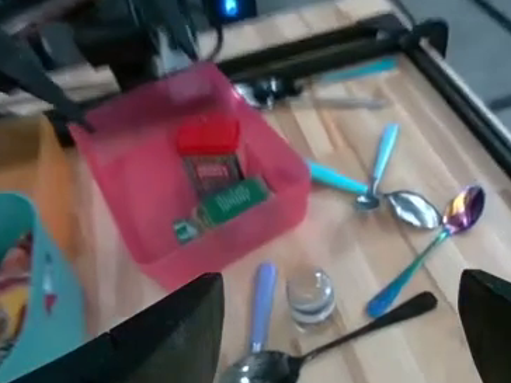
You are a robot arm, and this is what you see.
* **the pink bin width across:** 199 mm
